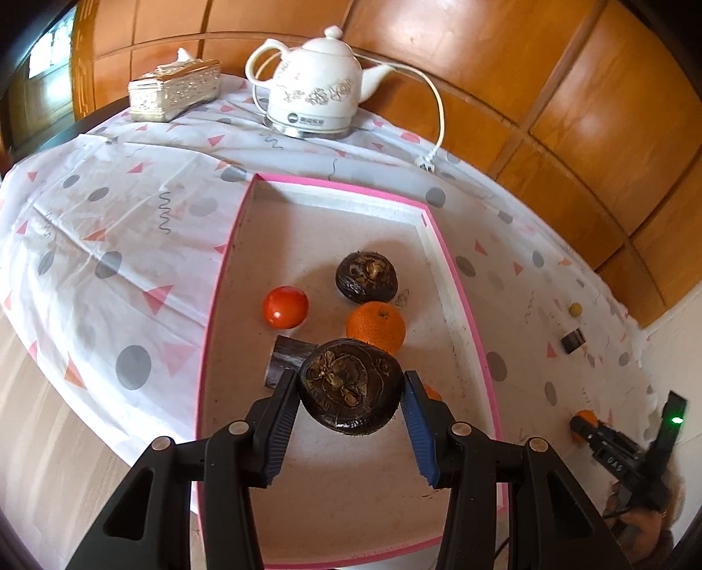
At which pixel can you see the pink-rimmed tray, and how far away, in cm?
(228,262), 17.3 cm

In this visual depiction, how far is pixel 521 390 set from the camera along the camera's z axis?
220 millimetres

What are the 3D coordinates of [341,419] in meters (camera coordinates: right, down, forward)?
(-0.003, 0.044, 0.098)

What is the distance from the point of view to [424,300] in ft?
0.769

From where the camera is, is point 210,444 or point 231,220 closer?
point 210,444

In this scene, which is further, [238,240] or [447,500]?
[238,240]

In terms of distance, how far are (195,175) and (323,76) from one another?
229mm

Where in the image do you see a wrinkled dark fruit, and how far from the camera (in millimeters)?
(366, 277), 196 millimeters

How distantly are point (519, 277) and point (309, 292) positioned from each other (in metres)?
0.309

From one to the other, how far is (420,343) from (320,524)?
0.151 meters

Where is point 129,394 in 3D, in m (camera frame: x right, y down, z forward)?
(-0.144, 0.058, 0.126)

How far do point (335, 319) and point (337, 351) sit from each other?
8.5 centimetres

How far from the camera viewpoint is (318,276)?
0.214 m

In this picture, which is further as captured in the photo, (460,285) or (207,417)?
(460,285)

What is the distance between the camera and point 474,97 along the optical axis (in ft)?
1.112

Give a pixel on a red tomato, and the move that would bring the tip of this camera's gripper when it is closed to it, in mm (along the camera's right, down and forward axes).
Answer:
[285, 307], offset (-39, -34, 35)

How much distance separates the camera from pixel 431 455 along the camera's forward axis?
67mm

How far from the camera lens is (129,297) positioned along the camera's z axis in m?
0.155

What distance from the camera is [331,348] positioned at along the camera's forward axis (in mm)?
114

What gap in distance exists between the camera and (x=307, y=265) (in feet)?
0.710
